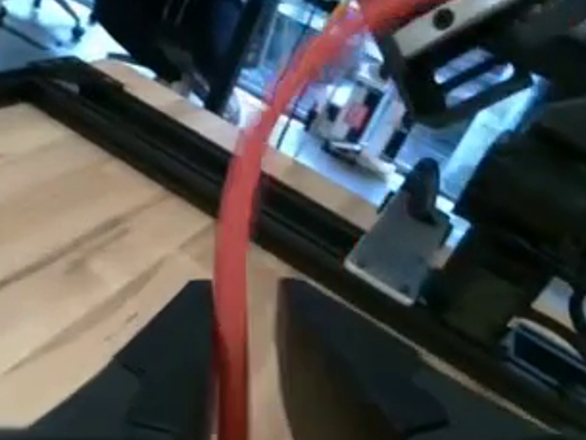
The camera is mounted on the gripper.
(1) Depth estimate for point 118,6, please. [cm] Number only.
Solution: 227.7
(2) Find the depth of point 492,216. [cm] Number only.
Solution: 38.7
(3) With point 43,298 as zero, what's the depth of point 523,352? [cm] Number only.
Solution: 14.2
